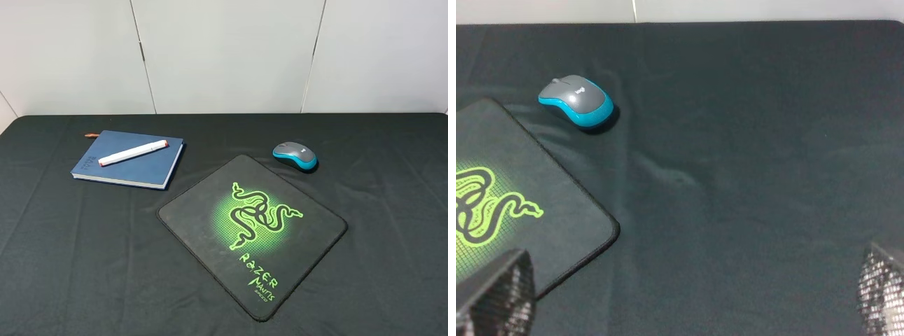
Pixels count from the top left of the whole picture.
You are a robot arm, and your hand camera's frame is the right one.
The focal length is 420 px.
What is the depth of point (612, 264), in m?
0.380
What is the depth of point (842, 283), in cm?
36.1
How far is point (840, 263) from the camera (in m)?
0.372
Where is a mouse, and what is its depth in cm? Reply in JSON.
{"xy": [576, 102], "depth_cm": 46.4}
